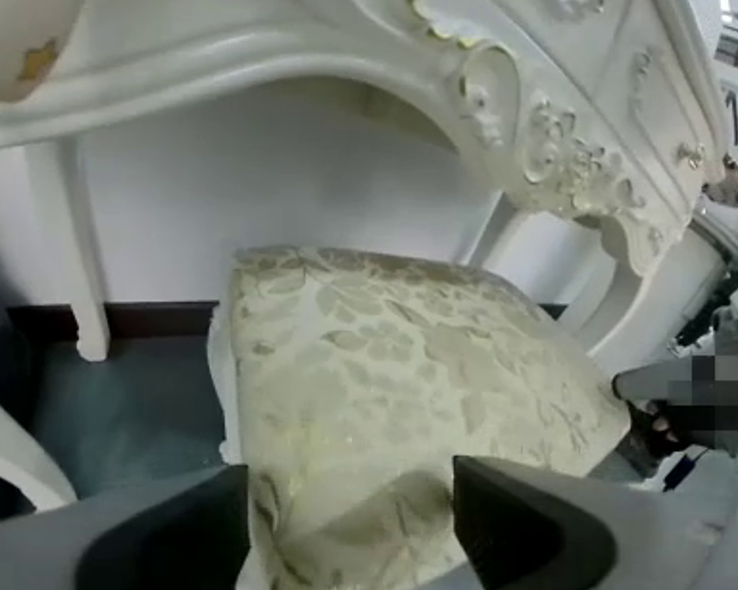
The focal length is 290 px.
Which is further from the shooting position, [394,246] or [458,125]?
[394,246]

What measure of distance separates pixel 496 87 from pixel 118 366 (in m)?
0.744

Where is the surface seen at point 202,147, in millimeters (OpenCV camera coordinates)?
(-271, -254, 421)

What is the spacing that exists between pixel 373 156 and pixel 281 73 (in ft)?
1.678

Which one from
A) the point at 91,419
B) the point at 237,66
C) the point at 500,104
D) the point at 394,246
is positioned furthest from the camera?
the point at 394,246

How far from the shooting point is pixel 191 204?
18.43 inches

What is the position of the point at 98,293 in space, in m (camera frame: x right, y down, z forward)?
(-0.522, -0.017, 0.436)

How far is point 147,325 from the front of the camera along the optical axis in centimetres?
55.6

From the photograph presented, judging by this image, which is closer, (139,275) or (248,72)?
(248,72)

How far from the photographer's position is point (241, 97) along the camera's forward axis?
40.0 centimetres

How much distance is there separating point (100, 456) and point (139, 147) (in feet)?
1.738

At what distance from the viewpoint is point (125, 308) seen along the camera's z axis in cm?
51.0

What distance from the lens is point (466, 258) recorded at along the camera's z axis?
0.865 meters

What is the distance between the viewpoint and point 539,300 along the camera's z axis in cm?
127.6

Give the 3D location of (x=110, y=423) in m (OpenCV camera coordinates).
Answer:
(-0.477, 0.229, 0.387)

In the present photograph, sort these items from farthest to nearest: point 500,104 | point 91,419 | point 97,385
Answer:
point 97,385
point 91,419
point 500,104

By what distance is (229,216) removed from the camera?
1.690 ft

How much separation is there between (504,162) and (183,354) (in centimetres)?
68.6

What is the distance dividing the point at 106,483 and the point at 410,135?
84.5cm

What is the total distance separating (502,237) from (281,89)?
1.969 feet

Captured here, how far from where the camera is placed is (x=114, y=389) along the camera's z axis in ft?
1.451

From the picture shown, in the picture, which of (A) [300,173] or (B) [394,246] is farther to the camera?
(B) [394,246]

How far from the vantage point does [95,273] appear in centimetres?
42.2
